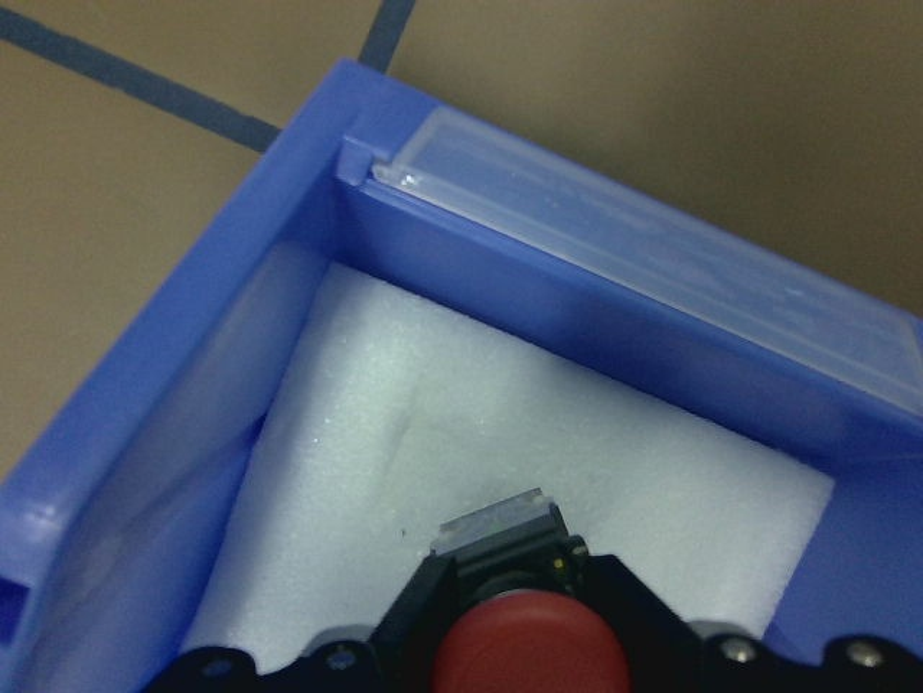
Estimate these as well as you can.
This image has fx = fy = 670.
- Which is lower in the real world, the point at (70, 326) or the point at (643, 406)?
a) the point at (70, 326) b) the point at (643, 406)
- a
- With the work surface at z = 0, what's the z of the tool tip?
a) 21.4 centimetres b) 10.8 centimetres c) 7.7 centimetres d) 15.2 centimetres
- c
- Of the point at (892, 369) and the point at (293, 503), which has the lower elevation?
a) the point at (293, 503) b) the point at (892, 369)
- a
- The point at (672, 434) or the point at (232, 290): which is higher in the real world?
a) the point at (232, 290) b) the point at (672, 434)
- a
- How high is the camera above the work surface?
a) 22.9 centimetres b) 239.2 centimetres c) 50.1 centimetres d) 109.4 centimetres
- a
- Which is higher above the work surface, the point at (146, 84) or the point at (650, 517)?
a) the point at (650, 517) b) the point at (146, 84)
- a
